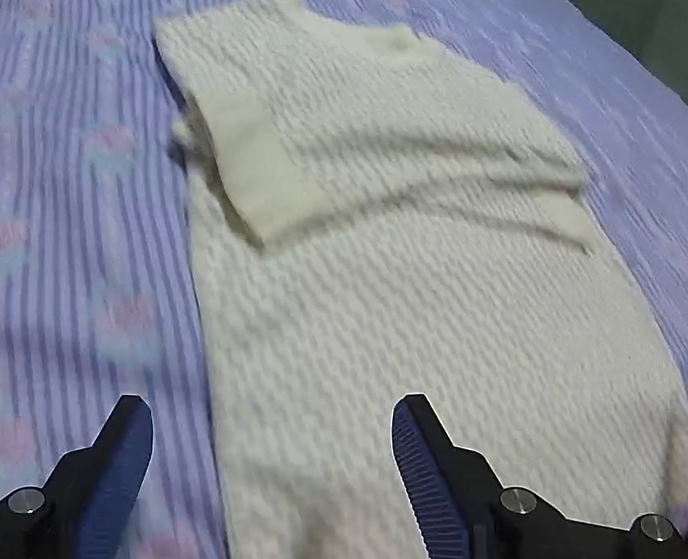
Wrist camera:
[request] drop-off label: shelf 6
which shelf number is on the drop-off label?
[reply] Shelf 6
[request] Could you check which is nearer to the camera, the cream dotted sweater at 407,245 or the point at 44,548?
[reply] the point at 44,548
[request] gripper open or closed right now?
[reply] Open
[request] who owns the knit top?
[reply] I can't tell who owns it from the photo.
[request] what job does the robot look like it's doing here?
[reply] It looks like it's folding a garment laid out on a bed.
